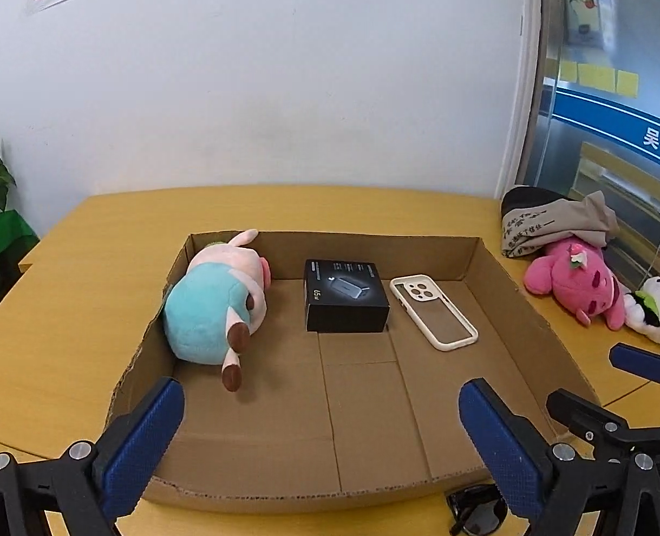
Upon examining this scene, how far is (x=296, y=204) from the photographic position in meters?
0.79

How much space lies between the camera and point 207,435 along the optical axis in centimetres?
27.3

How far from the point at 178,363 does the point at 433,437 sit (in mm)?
290

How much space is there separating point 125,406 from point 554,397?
1.015 ft

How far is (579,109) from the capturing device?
0.72 meters

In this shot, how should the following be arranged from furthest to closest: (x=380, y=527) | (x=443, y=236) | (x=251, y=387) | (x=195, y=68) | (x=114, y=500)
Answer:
1. (x=195, y=68)
2. (x=443, y=236)
3. (x=251, y=387)
4. (x=380, y=527)
5. (x=114, y=500)

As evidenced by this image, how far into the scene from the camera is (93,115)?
2.290 ft

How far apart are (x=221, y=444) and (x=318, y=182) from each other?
0.79 metres

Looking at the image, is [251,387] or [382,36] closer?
[251,387]

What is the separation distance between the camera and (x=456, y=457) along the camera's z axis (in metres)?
0.27

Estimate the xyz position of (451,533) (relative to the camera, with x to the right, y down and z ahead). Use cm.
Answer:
(10.7, 22.6, 20.5)

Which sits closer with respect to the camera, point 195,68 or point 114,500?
point 114,500

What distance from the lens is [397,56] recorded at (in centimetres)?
76.8

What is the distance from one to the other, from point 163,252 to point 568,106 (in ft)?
3.90

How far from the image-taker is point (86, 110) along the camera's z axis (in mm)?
683

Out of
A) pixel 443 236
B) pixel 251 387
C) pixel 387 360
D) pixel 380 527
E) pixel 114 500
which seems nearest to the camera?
pixel 114 500

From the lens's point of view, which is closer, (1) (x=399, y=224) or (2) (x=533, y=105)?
(1) (x=399, y=224)

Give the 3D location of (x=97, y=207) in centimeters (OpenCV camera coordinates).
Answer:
(-63.0, -17.4, 73.6)

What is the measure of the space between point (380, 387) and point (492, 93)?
3.150 ft

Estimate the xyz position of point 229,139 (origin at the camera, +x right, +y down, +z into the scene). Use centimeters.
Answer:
(-27.1, -35.2, 83.3)

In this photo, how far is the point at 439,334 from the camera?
42.4 centimetres

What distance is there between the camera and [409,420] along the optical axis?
1.023ft

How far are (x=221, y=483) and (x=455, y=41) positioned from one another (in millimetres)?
1094
